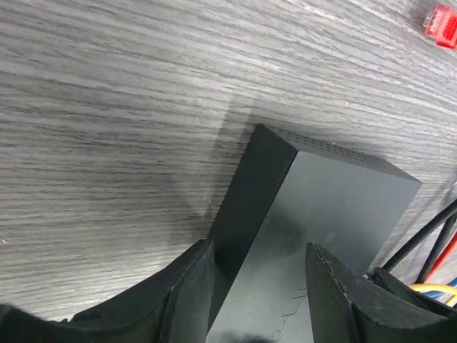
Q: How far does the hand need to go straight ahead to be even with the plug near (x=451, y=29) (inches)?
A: That'd be 3.0 inches.
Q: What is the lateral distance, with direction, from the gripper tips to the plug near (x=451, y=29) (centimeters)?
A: Close to 8.5 centimeters right.
